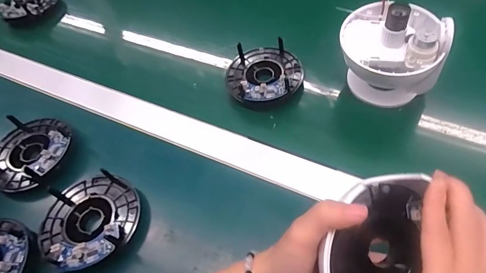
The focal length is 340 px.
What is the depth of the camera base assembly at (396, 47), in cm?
42.1
